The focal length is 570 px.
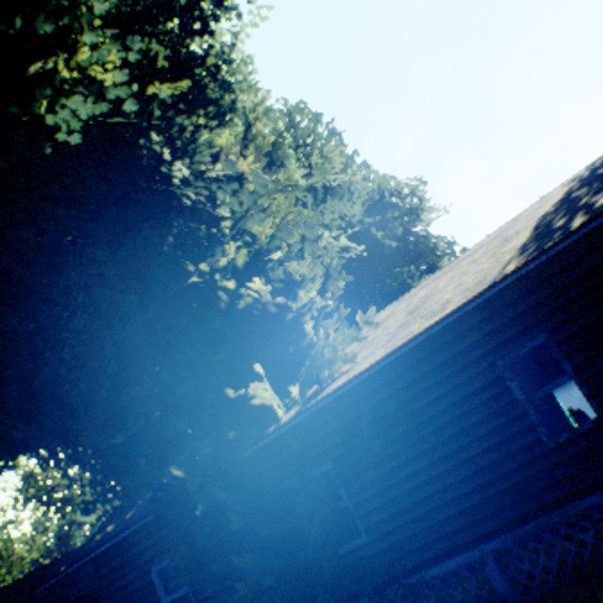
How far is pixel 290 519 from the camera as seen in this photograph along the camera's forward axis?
11.1 meters

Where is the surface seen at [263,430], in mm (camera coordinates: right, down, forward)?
(-692, 2479, 11462)

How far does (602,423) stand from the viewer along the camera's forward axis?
28.5ft

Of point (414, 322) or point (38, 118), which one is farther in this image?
point (38, 118)

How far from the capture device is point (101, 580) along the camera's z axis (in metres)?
15.6

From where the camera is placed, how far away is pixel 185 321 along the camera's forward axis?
12.7 metres

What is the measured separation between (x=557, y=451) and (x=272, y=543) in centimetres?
634

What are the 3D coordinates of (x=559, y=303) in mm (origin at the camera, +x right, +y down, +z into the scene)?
(4220, 18, 9031)

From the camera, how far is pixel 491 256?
10912 millimetres

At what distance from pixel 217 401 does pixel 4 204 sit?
6.73 meters

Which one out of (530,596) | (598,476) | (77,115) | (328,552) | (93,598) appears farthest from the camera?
(93,598)

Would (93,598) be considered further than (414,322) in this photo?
Yes

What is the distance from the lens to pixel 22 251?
14235 millimetres

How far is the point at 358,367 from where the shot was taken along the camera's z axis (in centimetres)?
1012

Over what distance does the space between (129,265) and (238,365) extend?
3.85 meters

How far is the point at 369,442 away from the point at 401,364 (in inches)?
62.9

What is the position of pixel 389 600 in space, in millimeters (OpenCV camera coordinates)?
(1681, 5561, 10984)

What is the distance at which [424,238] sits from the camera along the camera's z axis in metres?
27.5

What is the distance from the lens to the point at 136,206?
12.3 metres

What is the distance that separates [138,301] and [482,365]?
7575mm

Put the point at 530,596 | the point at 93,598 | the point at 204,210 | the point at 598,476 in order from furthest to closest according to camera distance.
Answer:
1. the point at 93,598
2. the point at 204,210
3. the point at 530,596
4. the point at 598,476

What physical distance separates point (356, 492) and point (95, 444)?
5.73 metres

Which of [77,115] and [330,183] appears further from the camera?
[330,183]
